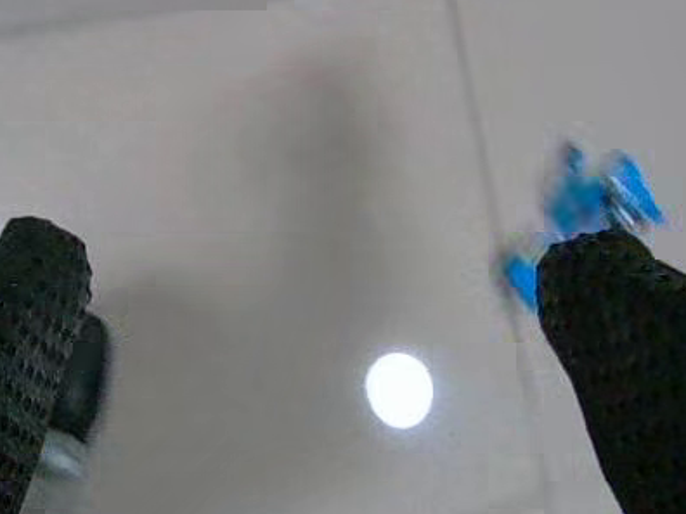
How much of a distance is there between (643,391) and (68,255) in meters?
0.071

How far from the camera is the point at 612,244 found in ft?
0.305

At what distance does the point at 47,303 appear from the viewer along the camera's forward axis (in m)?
0.083

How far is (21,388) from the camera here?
0.245ft

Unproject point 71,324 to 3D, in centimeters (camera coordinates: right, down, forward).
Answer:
(-3.6, 0.9, 9.2)

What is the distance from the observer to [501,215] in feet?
2.332

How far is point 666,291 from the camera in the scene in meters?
0.081

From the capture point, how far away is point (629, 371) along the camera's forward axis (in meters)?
0.085

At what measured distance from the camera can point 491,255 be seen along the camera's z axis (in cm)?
70.8

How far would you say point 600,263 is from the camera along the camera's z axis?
0.091m

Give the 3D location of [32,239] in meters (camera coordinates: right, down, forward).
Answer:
(-0.039, -0.002, 0.084)

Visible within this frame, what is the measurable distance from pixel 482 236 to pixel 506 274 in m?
0.046

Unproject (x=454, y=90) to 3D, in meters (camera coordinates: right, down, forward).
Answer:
(0.108, -0.162, 0.687)

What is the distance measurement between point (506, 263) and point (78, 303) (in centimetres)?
65.0

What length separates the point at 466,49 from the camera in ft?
2.274
